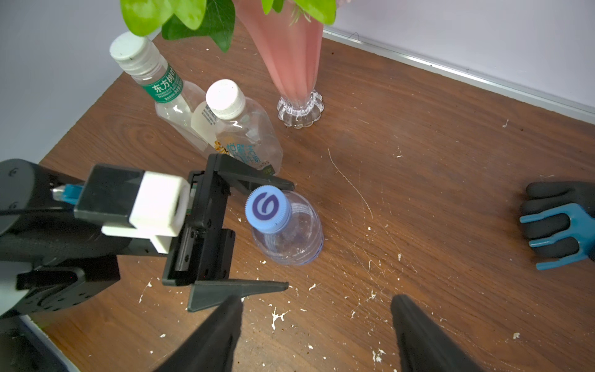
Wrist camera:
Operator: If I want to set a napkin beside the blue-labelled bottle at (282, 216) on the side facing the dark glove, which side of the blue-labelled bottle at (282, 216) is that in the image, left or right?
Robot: right
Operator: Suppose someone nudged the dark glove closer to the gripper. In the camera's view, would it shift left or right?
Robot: left
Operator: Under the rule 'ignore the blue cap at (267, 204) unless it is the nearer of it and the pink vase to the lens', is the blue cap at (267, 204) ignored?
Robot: no
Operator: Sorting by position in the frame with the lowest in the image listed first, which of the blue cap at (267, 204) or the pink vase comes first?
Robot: the blue cap
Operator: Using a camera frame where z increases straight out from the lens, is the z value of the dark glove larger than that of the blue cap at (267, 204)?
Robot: yes
